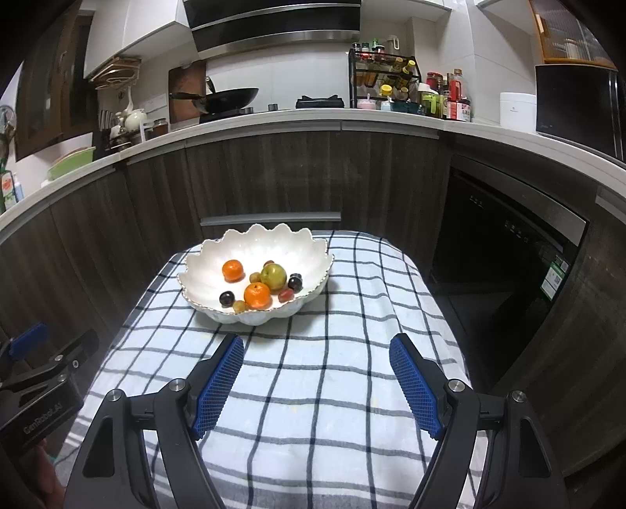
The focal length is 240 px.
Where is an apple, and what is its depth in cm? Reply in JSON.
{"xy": [273, 275], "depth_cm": 41.5}
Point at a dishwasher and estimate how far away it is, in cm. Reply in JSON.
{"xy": [505, 250], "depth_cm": 46.4}
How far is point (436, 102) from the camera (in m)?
0.74
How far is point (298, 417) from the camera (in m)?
0.25
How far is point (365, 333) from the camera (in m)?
0.35
